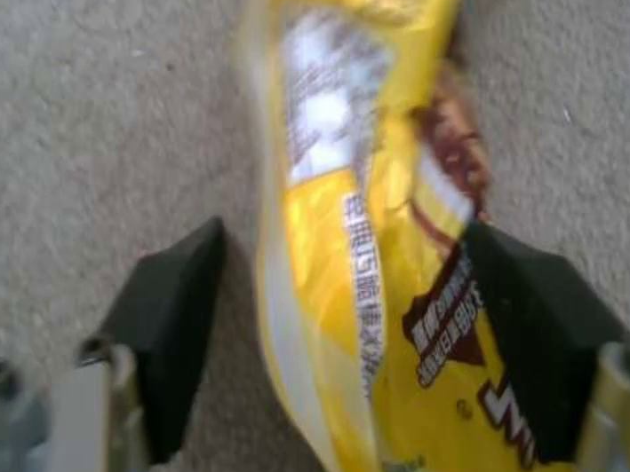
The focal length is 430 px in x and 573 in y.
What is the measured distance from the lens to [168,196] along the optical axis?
4.80 inches

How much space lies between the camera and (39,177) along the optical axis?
0.392ft

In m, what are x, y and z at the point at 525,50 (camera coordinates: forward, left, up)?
(0.132, -0.064, 0.042)

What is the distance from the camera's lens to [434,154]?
0.116 meters

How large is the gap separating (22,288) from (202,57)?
0.228 ft

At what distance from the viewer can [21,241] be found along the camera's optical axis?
11.6 centimetres

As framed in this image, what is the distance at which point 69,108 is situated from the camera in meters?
0.123

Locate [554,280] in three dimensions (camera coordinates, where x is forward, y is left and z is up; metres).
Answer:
(0.093, -0.051, -0.007)

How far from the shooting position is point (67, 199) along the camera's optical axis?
119 mm

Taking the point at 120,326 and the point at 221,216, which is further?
the point at 221,216

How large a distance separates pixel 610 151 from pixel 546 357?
0.068m

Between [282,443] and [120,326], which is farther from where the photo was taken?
[282,443]

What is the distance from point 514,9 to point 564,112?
28 millimetres

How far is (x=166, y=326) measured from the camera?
0.082m

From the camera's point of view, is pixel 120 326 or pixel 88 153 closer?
pixel 120 326

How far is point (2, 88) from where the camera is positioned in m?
0.123

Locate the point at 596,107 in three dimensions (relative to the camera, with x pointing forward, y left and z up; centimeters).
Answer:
(13.0, -8.4, 2.9)

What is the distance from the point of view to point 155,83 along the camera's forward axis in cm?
12.7

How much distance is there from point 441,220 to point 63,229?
103 mm

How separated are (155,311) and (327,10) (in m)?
0.067

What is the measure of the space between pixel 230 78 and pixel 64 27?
5.0 cm
